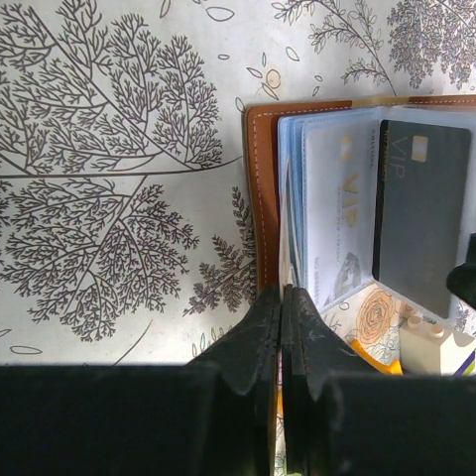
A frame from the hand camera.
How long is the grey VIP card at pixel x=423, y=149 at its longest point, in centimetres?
8.5 centimetres
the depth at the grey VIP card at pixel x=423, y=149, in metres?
0.189 metres
